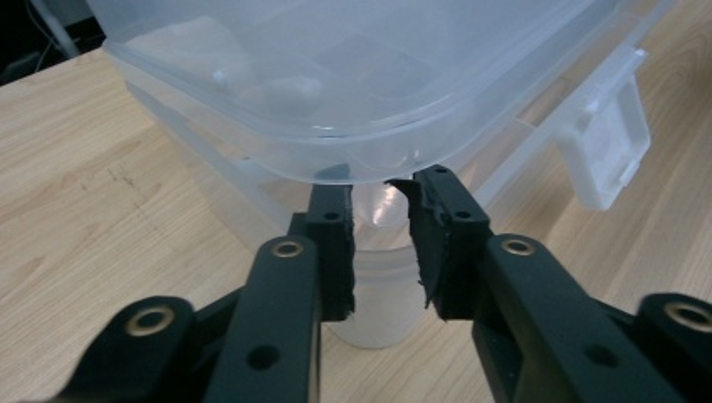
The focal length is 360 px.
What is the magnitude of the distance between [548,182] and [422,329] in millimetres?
147

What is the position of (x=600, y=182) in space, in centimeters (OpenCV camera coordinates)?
(12.8, -1.0, 18.8)

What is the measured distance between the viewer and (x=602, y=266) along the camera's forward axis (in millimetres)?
219

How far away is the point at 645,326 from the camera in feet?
0.197

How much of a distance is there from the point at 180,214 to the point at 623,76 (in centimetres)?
27.4

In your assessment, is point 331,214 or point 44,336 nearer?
point 331,214

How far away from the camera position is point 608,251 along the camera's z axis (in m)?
0.225

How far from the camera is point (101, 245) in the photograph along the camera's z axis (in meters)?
0.237

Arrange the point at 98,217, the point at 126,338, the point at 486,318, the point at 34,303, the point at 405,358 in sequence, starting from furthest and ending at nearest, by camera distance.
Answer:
1. the point at 98,217
2. the point at 34,303
3. the point at 405,358
4. the point at 486,318
5. the point at 126,338

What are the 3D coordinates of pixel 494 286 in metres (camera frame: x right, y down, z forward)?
(0.028, 0.017, 0.073)

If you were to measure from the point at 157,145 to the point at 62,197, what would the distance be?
0.246 feet

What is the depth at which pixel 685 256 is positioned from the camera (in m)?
0.221

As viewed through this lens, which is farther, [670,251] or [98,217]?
[98,217]

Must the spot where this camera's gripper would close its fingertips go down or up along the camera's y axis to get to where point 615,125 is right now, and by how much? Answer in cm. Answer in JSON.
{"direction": "up", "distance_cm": 4.9}

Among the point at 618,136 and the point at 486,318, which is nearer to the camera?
the point at 486,318

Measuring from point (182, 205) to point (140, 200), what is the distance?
1.30 inches

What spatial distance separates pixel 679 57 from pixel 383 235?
0.364 meters

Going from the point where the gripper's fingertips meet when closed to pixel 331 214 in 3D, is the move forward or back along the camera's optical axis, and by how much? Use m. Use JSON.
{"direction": "back", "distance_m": 0.023}

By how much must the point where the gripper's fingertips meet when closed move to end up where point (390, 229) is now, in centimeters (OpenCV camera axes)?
(1.3, 1.2, 12.9)

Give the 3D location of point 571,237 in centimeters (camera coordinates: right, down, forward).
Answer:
(14.0, 2.4, 23.2)

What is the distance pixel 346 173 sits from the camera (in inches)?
4.11

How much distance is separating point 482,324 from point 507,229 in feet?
0.565

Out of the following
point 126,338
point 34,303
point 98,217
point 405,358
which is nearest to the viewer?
point 126,338

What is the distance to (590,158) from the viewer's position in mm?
176

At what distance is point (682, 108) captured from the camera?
30.9 centimetres

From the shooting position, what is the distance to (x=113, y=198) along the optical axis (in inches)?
10.31

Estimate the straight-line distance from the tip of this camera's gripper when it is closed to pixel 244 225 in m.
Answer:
0.131
